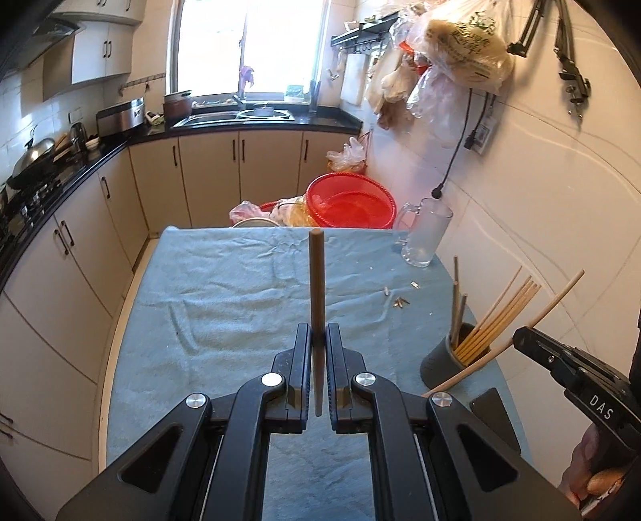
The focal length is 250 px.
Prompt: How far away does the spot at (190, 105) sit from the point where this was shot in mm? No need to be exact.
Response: 1292 mm

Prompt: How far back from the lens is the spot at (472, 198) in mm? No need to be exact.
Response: 578 mm

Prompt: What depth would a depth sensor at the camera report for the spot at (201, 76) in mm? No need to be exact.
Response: 1301 mm

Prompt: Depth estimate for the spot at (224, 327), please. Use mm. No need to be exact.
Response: 378 mm

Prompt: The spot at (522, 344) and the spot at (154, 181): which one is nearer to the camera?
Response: the spot at (522, 344)

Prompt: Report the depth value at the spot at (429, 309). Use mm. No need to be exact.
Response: 468 mm

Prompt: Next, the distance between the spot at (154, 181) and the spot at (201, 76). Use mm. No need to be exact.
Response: 930 mm

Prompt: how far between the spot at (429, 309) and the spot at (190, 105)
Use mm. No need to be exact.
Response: 1870 mm

